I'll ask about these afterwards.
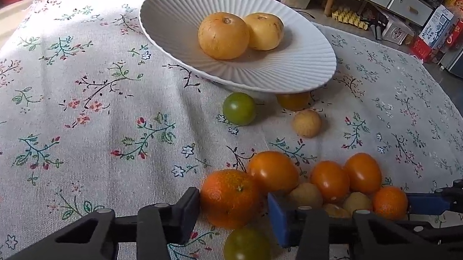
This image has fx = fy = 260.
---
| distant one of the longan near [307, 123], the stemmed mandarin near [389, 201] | The longan |
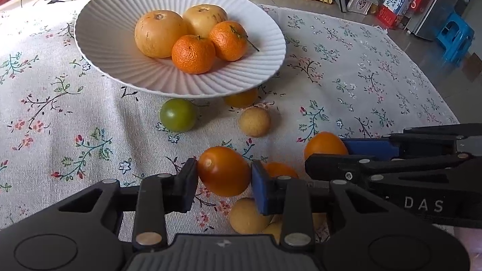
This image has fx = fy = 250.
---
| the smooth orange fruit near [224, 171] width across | 3.1 centimeters |
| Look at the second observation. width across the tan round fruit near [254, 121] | 2.6 centimeters |
